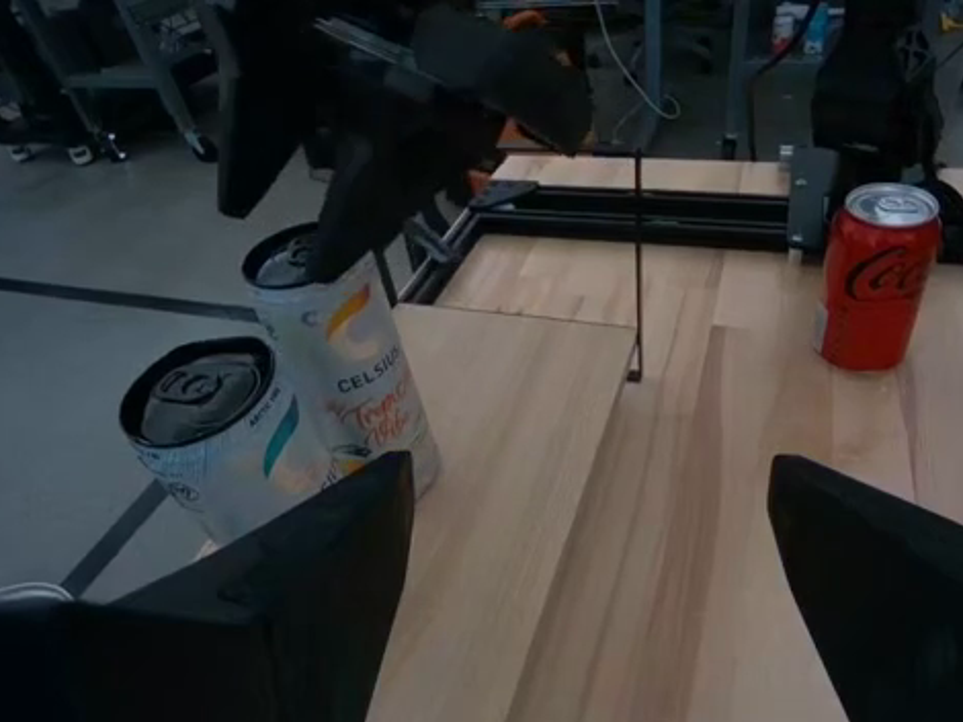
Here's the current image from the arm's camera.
Input: How far is the red can laterally from where the fingertips are? Tell me briefly.
Output: Close to 19.5 centimeters to the right.
Input: Is the gripper going to be short of the red can even after moving 20 centimeters in the direction it points? Yes or no?
Output: Yes.
